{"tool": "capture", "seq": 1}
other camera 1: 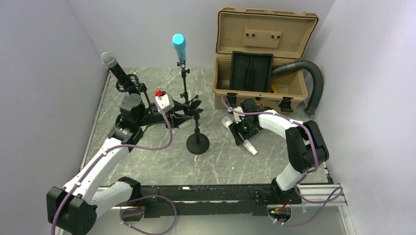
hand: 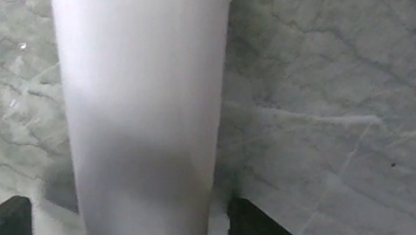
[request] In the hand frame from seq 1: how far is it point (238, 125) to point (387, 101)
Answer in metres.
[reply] Approx. 0.037 meters.
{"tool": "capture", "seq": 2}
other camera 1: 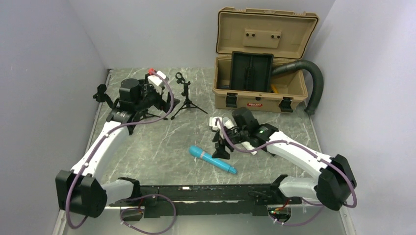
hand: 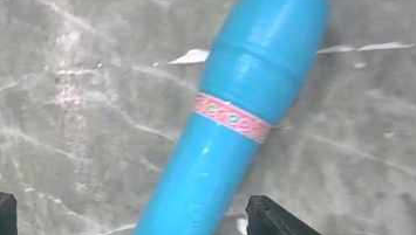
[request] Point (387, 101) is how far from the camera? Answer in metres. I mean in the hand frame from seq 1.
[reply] Approx. 0.133 meters.
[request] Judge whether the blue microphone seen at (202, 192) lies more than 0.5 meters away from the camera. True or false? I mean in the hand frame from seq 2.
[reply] False.
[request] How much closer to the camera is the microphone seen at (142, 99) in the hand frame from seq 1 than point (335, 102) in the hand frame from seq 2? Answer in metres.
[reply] 0.157 meters.
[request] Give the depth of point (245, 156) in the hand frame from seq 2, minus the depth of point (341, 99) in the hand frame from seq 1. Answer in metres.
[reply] 0.092 meters.
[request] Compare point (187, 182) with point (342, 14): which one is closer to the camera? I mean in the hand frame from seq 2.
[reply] Point (187, 182).
